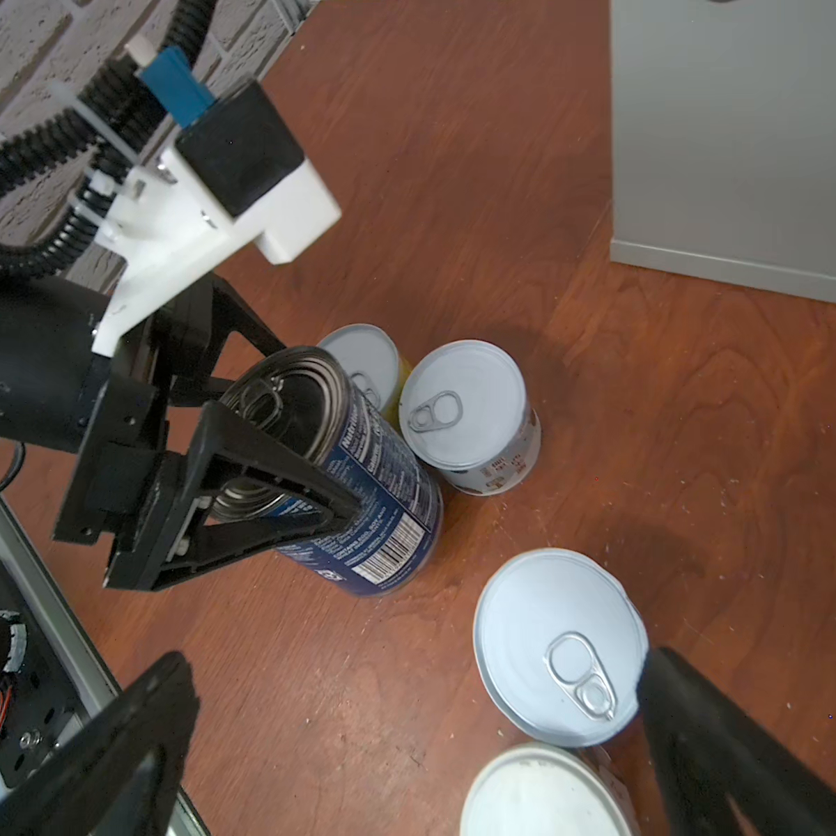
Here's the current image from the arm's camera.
The lateral shift required before the jaws line up with the white-label tin at (x=462, y=413) is 30 millimeters to the right.
